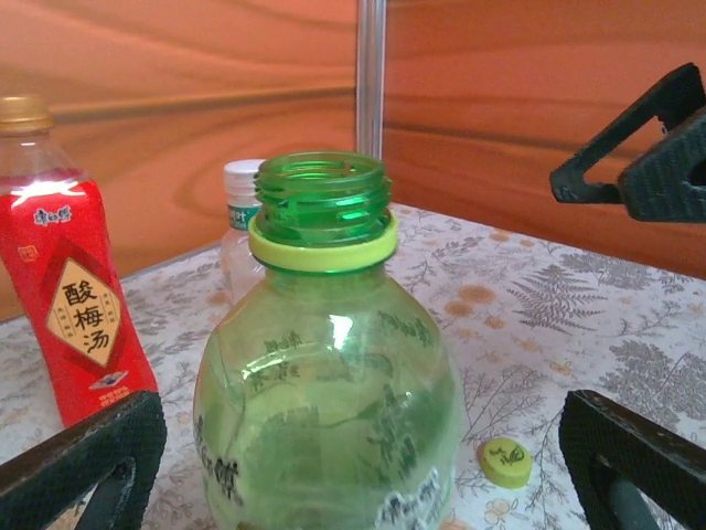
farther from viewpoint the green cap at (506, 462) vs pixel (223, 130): pixel (223, 130)
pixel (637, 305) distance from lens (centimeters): 45.2
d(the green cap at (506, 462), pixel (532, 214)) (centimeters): 46.6
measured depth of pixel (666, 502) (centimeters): 6.5
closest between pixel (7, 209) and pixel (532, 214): pixel (7, 209)
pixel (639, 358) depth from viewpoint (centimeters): 37.3
